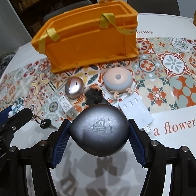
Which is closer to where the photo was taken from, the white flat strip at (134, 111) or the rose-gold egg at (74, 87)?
the white flat strip
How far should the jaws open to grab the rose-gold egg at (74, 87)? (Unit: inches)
roughly 2.1in
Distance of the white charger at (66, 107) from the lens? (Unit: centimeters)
roughly 24.1cm
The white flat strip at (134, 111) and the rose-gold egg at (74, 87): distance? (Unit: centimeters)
roughly 15.6cm
